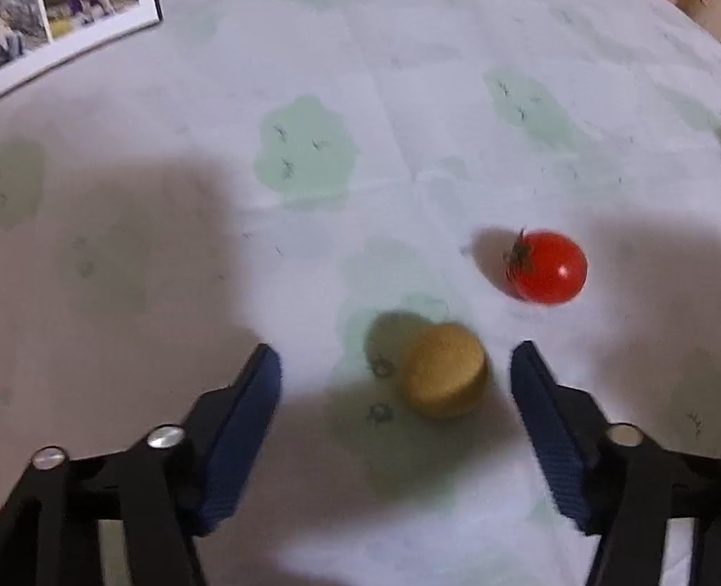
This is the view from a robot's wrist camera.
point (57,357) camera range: 126mm
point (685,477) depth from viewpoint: 63mm
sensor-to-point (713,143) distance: 207mm
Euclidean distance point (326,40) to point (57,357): 219mm
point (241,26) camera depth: 235mm
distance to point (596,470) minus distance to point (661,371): -62mm
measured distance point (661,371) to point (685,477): 84mm
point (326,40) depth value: 227mm
